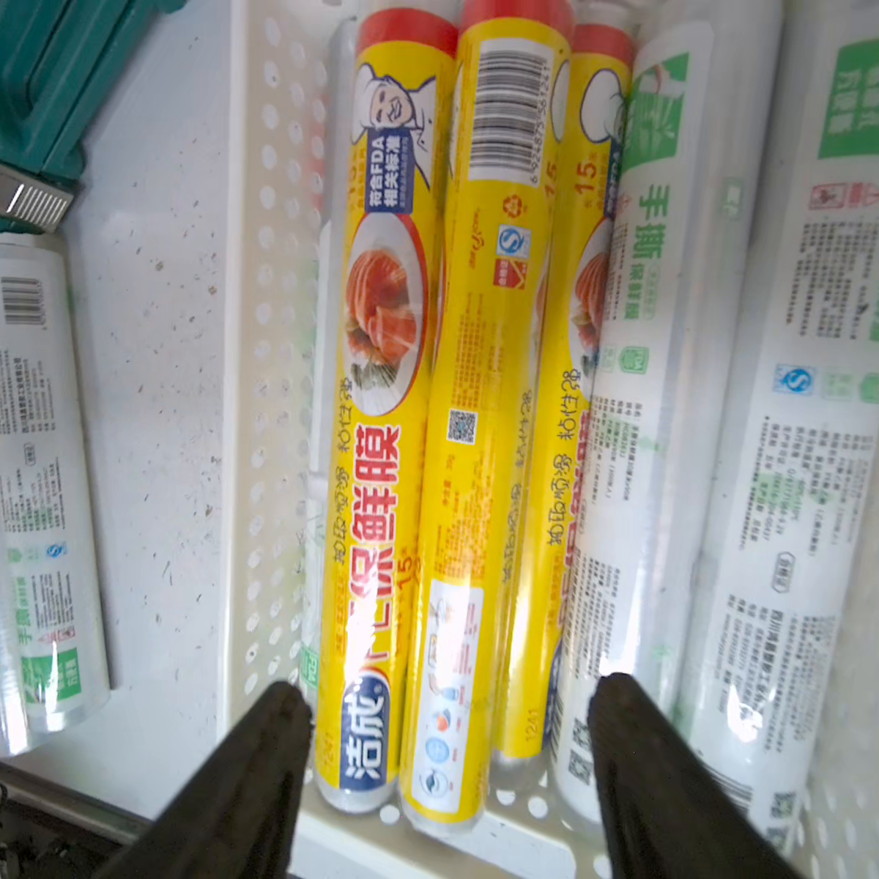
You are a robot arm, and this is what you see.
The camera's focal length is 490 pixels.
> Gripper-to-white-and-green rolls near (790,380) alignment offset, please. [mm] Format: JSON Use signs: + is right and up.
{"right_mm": 120, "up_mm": 28}
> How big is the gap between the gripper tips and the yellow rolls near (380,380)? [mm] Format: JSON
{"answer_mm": 118}
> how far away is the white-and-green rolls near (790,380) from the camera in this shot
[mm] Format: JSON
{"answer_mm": 167}
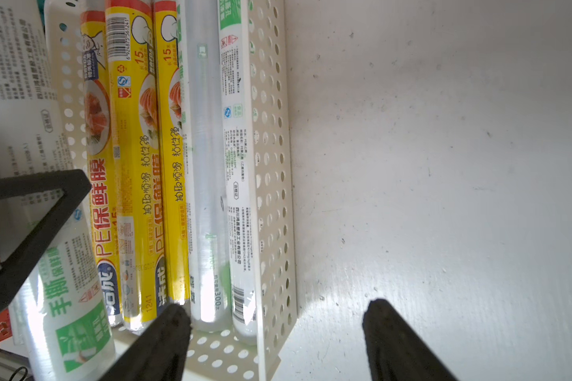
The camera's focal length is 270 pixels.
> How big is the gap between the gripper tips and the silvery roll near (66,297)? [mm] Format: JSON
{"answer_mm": 152}
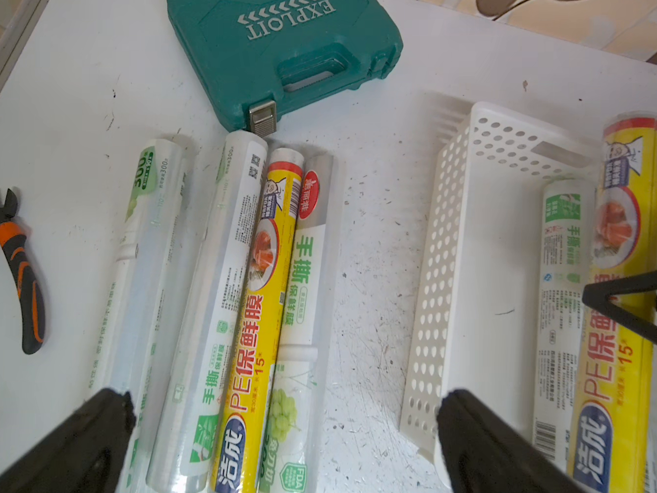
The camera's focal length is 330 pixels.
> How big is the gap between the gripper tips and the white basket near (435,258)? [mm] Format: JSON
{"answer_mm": 296}
